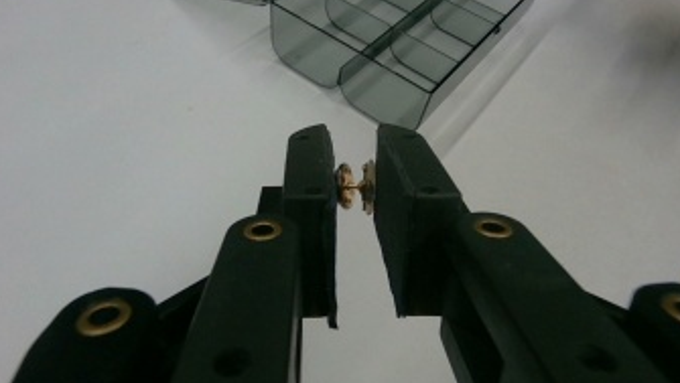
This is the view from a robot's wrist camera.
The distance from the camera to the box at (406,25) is 335 millimeters.
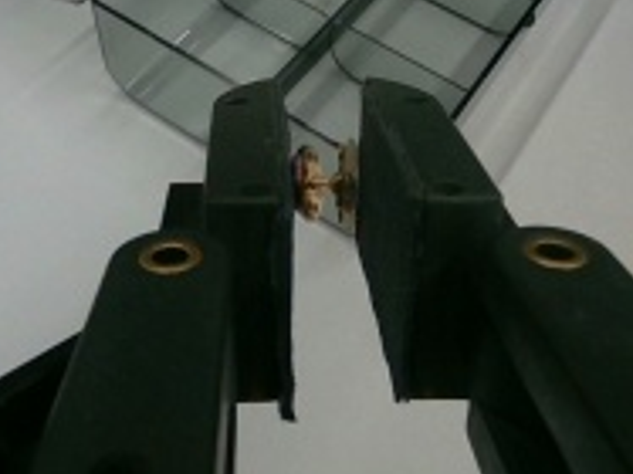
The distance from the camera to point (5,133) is 263 millimeters.
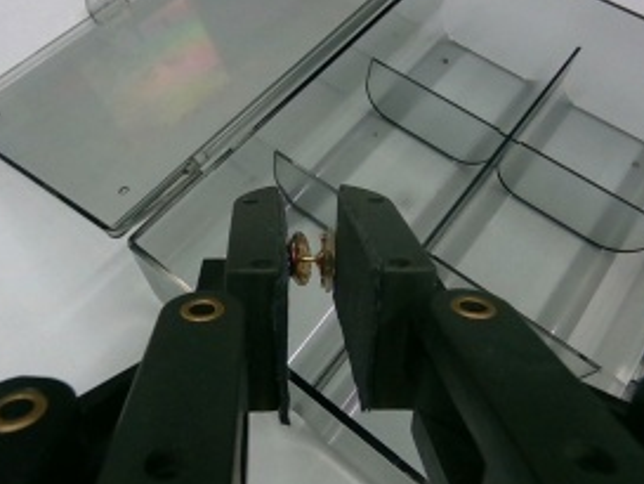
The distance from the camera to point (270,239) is 93 millimeters.
